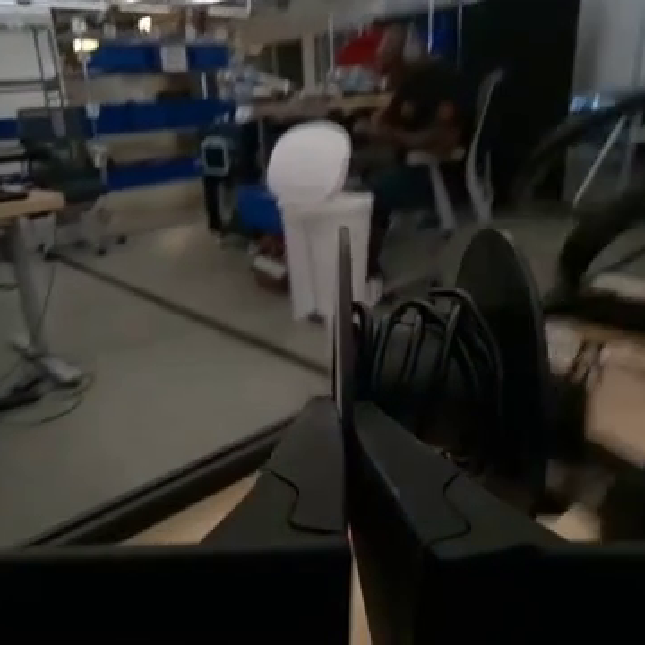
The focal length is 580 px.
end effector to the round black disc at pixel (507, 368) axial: 2.2 centimeters.
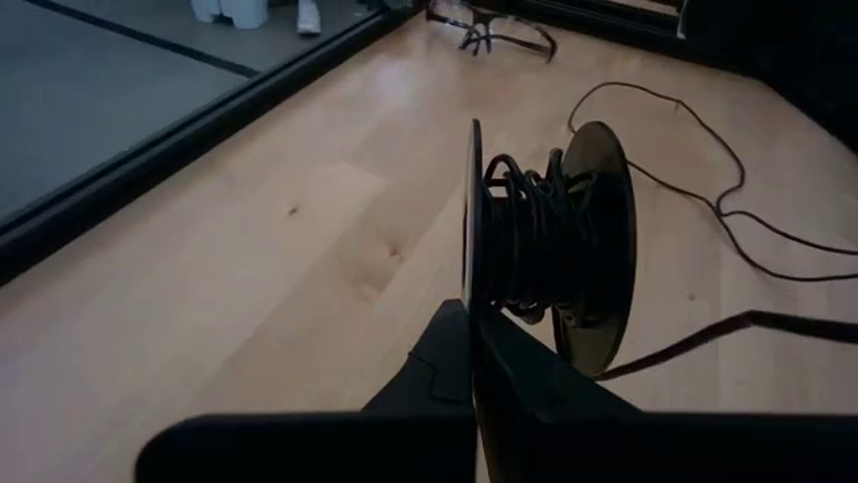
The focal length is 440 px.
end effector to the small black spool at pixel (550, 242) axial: 0.9 centimeters.
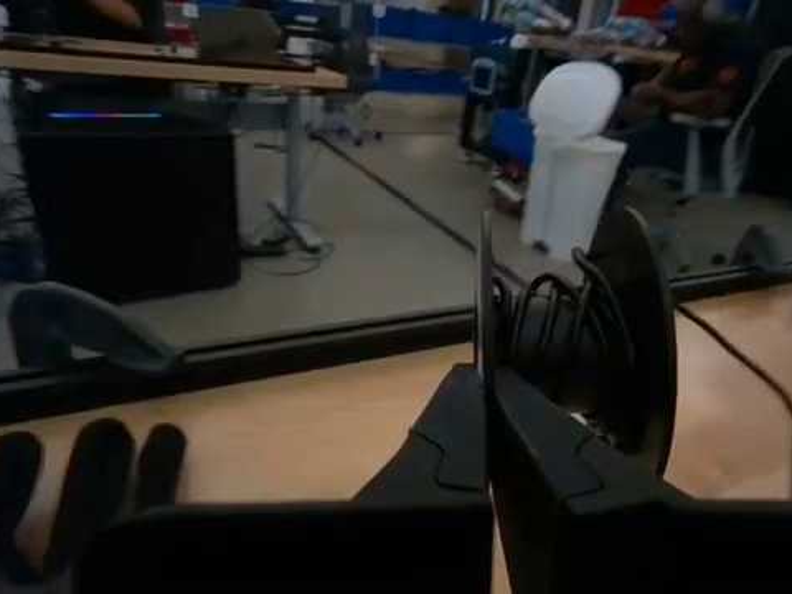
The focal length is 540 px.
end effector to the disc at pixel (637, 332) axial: 2.5 centimeters.
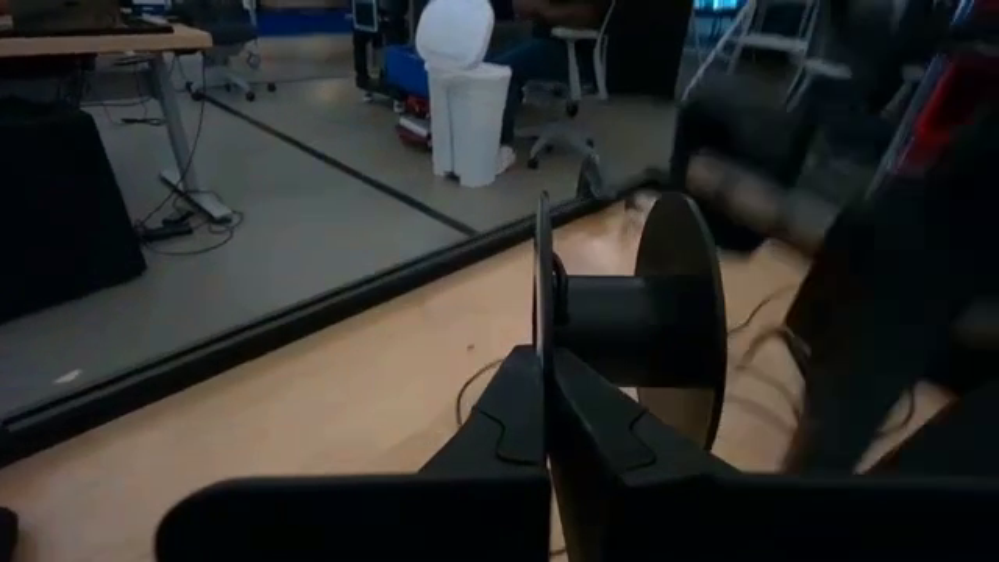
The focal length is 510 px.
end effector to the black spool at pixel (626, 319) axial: 2.4 centimeters.
